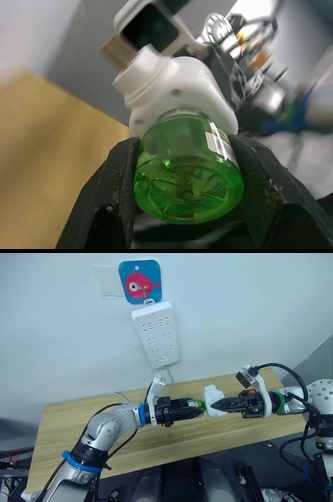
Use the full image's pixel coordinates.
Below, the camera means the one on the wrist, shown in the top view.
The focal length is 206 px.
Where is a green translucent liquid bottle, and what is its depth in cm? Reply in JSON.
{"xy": [188, 175], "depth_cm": 7.6}
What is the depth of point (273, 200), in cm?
6.0
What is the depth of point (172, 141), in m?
0.08
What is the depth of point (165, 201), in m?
0.08
